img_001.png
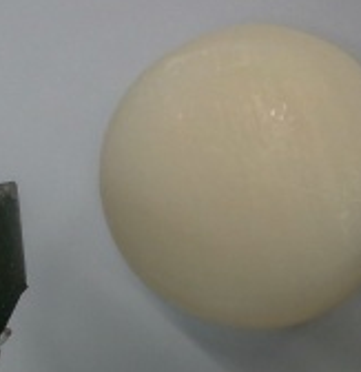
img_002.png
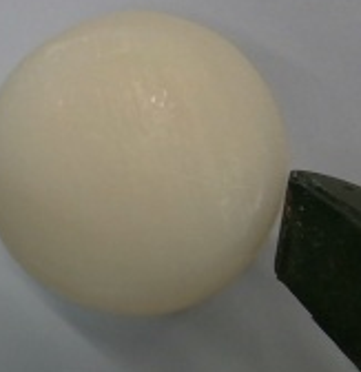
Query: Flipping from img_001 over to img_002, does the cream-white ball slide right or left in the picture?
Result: left
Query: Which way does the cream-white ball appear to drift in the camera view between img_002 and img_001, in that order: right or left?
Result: right
